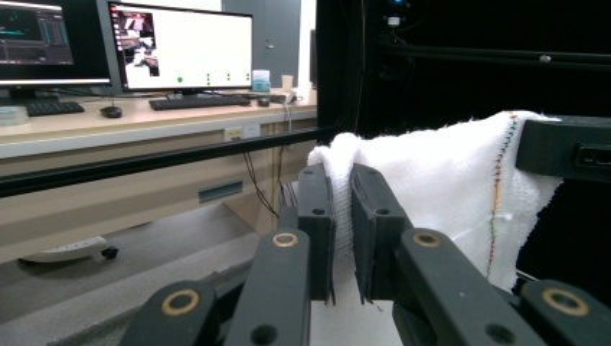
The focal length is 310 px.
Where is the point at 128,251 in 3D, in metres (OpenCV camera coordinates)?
(-0.900, 0.398, 1.582)

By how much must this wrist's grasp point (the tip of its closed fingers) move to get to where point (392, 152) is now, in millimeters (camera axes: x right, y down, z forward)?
(26, -16, 14)

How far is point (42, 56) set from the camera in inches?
46.81

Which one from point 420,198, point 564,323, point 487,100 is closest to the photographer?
point 564,323

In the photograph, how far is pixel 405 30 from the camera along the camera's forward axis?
1201mm

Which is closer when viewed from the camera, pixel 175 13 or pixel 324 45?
pixel 324 45

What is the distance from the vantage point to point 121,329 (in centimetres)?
116.9

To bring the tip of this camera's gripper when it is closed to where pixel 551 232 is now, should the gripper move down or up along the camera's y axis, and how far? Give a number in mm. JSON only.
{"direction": "down", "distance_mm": 184}

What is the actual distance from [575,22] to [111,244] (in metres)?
2.05

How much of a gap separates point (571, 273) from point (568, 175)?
1.16m

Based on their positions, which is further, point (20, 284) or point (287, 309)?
point (20, 284)

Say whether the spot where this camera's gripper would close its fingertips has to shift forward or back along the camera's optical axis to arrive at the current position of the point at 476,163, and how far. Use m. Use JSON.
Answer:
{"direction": "forward", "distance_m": 0.028}

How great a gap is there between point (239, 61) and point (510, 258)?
164.2 centimetres

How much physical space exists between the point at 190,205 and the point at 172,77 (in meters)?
0.60

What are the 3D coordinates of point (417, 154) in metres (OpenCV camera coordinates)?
(0.047, -0.008, 0.132)

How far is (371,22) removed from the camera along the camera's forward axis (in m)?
1.17

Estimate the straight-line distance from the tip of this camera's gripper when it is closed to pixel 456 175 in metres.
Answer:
0.06

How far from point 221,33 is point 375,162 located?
62.68 inches

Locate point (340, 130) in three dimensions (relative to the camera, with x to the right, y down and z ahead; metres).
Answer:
(0.144, -0.177, 1.297)

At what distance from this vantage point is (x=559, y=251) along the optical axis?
992mm

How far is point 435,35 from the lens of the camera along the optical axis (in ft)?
3.67

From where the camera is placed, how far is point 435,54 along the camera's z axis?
1.08 meters

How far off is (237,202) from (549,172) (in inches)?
72.82

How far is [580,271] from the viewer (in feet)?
3.17

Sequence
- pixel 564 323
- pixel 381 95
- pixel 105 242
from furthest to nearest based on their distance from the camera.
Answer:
pixel 105 242, pixel 381 95, pixel 564 323

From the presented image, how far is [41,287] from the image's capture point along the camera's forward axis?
1.33m

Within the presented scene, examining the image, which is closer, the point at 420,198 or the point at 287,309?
the point at 287,309
